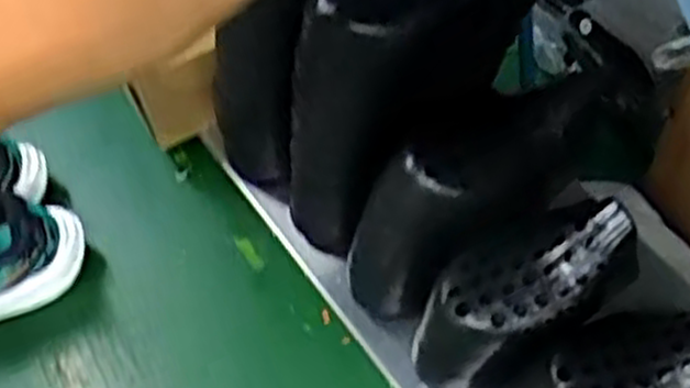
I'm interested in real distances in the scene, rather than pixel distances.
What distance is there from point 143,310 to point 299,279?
136mm

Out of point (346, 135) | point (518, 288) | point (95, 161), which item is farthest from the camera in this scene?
point (95, 161)

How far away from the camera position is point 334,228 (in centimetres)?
68.1

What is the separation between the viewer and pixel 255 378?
0.680 m

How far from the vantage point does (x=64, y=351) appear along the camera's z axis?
0.712 m

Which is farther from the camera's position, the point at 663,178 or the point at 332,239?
the point at 663,178

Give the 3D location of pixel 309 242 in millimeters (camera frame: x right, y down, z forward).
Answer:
(-29, 39, 696)

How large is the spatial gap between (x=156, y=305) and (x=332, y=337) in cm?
16.0

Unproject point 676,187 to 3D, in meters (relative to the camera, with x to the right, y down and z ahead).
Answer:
(0.571, -0.011, 1.463)

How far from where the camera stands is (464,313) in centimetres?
50.6

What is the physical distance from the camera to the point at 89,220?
774mm

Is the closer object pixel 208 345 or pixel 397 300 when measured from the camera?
pixel 397 300

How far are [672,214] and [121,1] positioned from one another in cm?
132.0

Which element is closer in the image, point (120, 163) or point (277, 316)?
point (277, 316)

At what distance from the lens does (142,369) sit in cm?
69.3

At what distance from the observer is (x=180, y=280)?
74.9cm

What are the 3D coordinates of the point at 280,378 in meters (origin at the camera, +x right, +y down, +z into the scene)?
(-0.051, 0.146, 0.677)

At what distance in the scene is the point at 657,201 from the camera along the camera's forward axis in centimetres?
150.3

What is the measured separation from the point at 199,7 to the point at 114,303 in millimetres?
423

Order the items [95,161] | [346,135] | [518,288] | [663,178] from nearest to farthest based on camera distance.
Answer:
[518,288], [346,135], [95,161], [663,178]

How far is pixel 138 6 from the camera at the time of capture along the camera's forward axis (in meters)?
0.373

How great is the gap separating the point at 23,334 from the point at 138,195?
15.8 centimetres

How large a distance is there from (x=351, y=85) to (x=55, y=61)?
231mm
